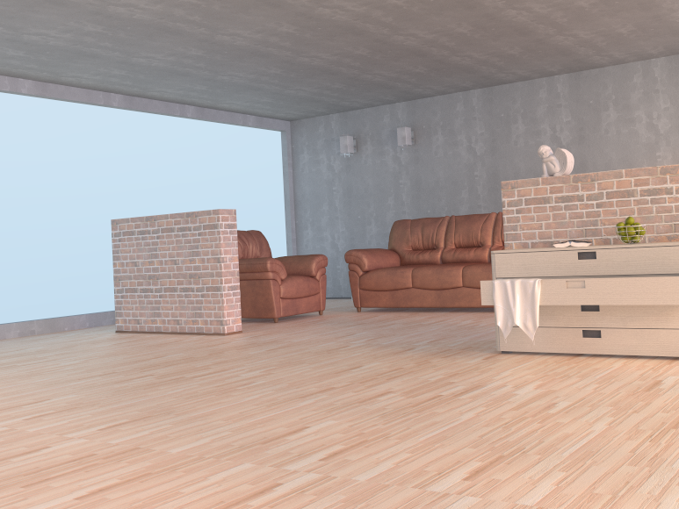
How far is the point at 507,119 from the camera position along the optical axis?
8.88 metres

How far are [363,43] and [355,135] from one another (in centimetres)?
336

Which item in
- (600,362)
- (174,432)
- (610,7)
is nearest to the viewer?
(174,432)

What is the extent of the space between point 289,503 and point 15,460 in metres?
1.20

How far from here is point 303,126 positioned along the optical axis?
35.0 feet

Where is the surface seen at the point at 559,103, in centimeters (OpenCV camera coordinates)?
(245, -168, 849)

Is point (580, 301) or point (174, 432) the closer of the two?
point (174, 432)

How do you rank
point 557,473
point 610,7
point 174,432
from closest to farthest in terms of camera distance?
point 557,473, point 174,432, point 610,7

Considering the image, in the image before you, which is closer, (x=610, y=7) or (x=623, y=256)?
(x=623, y=256)

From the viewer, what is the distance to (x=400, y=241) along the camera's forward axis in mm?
8582

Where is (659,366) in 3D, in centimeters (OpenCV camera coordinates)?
(160, 56, 385)

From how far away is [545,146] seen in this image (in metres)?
4.93

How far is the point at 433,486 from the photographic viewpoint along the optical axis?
2.19m

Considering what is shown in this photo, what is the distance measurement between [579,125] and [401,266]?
255 centimetres

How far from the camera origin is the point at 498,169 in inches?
353

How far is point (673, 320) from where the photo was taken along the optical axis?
13.1 ft

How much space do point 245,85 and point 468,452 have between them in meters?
6.48

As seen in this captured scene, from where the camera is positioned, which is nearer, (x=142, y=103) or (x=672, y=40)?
(x=672, y=40)

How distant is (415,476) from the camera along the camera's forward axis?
229 centimetres

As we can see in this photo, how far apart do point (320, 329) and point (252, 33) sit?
8.25 ft

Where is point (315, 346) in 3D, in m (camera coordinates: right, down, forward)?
(-0.16, 0.64, 5.50)

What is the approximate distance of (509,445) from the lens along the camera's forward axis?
2565 mm

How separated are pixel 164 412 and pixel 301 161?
7482 millimetres
